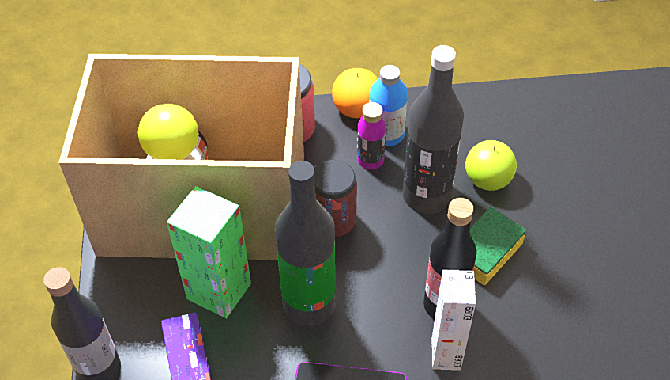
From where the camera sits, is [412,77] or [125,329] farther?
[412,77]

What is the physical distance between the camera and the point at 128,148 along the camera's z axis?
1.46m

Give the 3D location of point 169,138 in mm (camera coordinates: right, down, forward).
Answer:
(-227, -71, 1250)

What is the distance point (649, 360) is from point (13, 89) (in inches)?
74.72

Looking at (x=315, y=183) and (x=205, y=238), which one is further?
(x=315, y=183)

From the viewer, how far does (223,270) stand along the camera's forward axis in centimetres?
121.3

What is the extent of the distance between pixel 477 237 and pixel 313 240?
308 millimetres

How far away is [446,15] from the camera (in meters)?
2.68

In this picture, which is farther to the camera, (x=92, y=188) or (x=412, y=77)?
(x=412, y=77)

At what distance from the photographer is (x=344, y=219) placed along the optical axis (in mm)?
1340

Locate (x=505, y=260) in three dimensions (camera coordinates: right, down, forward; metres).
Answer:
(0.249, 0.103, 1.335)

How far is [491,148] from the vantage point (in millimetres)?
1384

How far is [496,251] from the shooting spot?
4.311 feet

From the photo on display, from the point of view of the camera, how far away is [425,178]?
1332 mm

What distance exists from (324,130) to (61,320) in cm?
56.9

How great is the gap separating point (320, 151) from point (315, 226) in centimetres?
37.0

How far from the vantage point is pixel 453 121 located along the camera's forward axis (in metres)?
1.25
